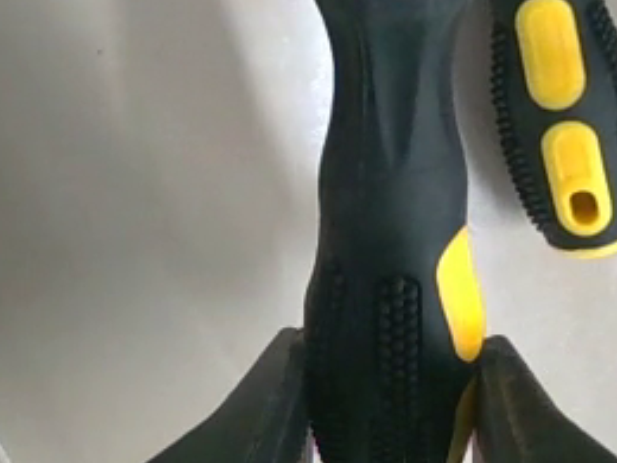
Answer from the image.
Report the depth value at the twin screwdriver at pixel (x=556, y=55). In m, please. 0.153 m
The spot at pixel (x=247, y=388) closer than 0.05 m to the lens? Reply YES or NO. NO
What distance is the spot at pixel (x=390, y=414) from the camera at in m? 0.122 m
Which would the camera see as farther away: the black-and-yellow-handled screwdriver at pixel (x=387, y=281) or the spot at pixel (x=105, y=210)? the spot at pixel (x=105, y=210)
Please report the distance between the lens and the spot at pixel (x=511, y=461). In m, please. 0.091 m
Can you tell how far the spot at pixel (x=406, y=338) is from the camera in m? 0.117 m
